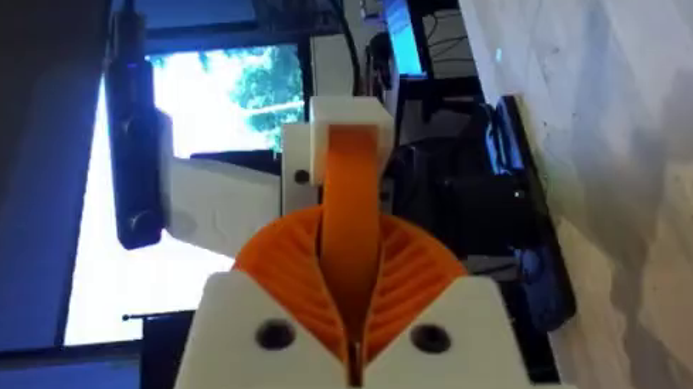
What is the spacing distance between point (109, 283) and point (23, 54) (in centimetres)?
129.5

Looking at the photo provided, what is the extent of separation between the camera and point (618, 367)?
0.321m

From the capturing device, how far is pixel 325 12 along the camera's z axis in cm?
170.2

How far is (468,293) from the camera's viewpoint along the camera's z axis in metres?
0.125

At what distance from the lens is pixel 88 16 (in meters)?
2.600

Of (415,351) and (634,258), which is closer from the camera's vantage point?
(415,351)

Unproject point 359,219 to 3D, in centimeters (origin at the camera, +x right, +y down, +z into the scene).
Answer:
(0.4, 0.7, 14.6)

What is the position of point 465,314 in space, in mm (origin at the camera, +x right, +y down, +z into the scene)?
(27, 27, 119)

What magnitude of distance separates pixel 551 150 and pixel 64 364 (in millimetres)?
2099

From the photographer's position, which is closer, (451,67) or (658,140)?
(658,140)

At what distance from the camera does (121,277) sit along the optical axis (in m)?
2.111

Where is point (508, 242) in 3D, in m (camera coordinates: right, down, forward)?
(0.129, 0.038, 0.416)

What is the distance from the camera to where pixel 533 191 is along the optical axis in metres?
0.401

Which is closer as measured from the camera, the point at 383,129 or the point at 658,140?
the point at 383,129

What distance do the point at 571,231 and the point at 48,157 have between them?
2.462 metres

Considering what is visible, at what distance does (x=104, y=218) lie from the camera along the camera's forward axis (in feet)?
7.247

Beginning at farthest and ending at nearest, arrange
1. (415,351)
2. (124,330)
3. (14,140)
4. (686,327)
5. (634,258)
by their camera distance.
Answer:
(14,140) > (124,330) > (634,258) > (686,327) > (415,351)

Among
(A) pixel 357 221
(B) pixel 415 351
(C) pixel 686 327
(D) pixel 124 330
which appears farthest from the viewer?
(D) pixel 124 330

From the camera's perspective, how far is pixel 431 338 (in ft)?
0.377

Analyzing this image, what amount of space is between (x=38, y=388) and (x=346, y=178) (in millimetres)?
2228

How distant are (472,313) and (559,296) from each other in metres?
0.288

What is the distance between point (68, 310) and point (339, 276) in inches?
88.98

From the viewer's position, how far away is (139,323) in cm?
203.9
